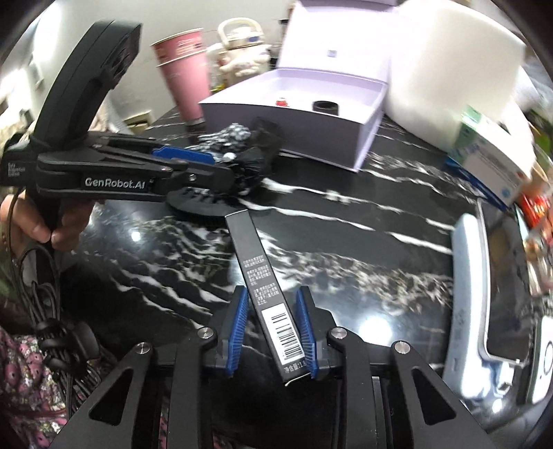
Compare the depth of the spot at (109, 209) and the long black barcoded box at (266, 283); which is closer to the camera?
the long black barcoded box at (266, 283)
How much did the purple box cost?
Can't tell from the photo.
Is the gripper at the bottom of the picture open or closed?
Partly open, around an object.
Where along the depth axis is the spot at (344, 121), counting from the camera? No need to be exact. Don't use digits.
seven inches
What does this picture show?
A gripper with blue-tipped fingers is at a long black object with a barcode label on a shiny black marbled table, with a second gripper held by a hand, an open purple box and other clutter around it.
